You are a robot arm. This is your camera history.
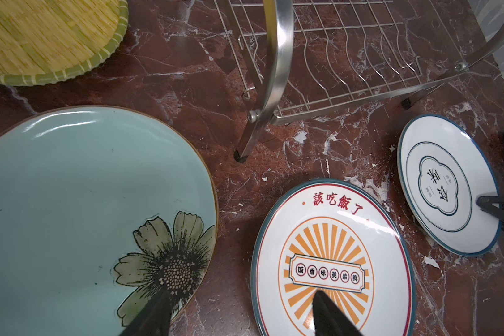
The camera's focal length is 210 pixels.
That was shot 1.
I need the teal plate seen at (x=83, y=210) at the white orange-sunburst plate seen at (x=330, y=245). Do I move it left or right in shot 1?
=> right
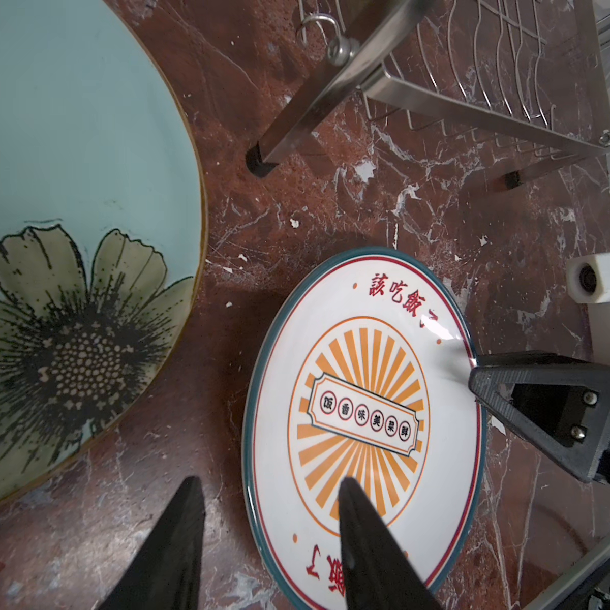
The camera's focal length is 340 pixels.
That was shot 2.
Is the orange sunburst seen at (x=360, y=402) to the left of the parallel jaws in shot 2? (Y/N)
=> N
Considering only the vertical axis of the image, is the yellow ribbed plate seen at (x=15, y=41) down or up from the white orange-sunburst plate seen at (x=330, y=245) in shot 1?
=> up
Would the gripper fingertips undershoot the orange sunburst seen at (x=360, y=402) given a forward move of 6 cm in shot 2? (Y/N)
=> Y
